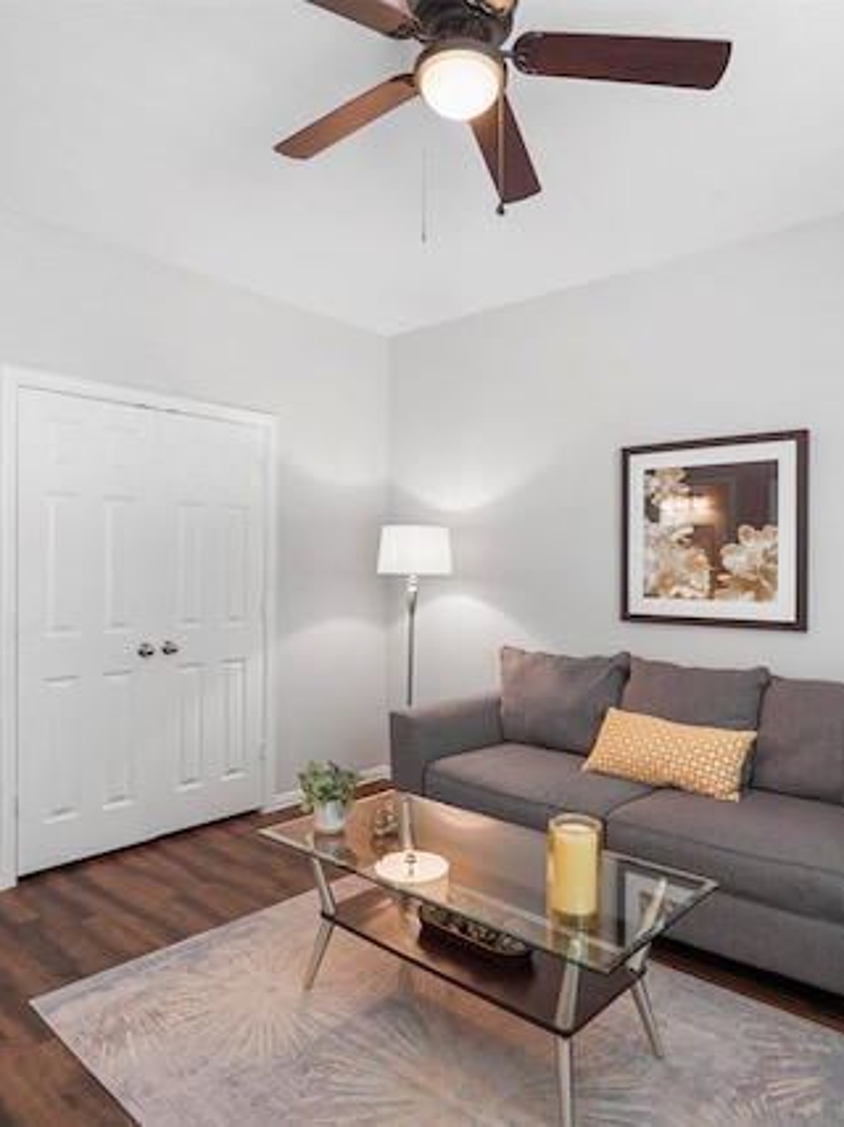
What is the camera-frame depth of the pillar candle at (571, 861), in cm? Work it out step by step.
Edge pixels: (575, 813), (575, 920)
Physical span across the view ≈ 25.9 cm
Span in the image = 920 − 813 = 107 px
Focal length ≈ 760 px
Depth = focal length × physical span / span in the image = 760 × 25.9 / 107 = 184.0 cm
